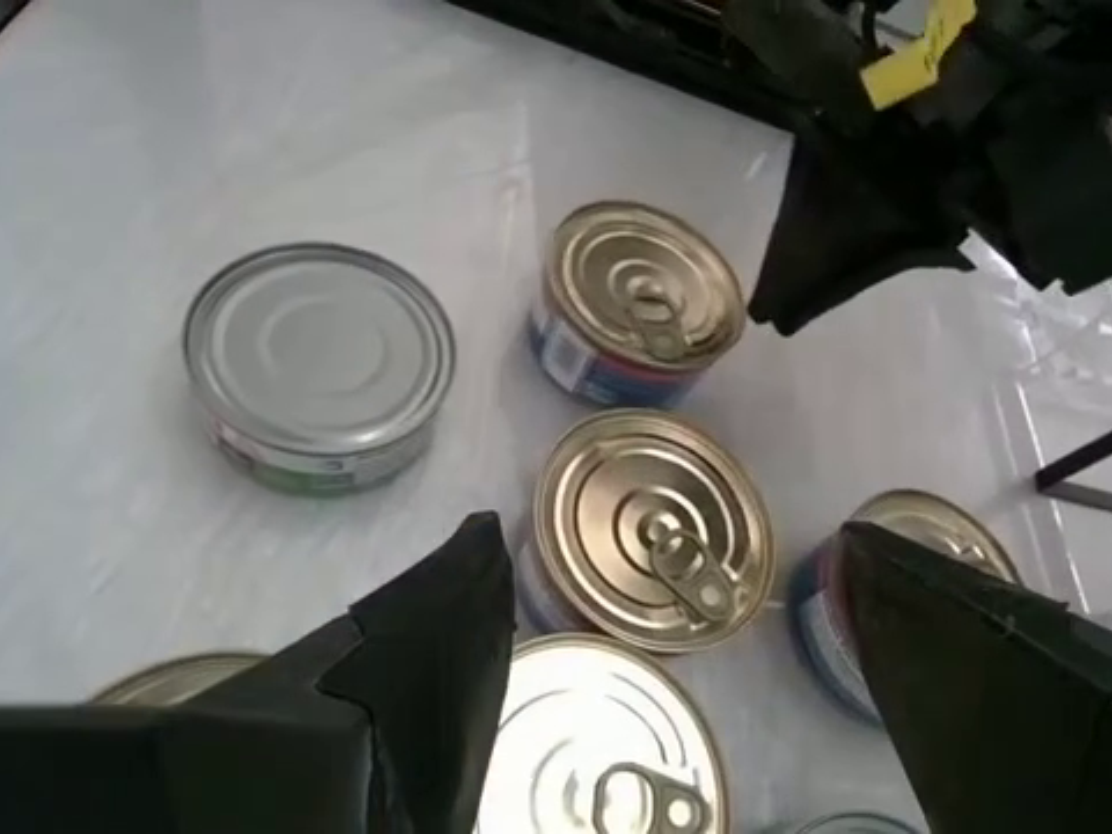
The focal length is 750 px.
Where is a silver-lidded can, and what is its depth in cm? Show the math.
Location: (316, 367)
Edges: (188, 370), (452, 370)
Apparent size = 452 − 188 = 264 px
Physical size ≈ 8.2 cm
Depth = focal length × physical size ÷ apparent size = 750 × 8.2 ÷ 264 = 23.3 cm
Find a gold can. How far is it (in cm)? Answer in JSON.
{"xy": [652, 531], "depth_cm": 24.8}
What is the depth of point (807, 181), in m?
0.283
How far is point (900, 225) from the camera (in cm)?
26.6
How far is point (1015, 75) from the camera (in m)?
0.222
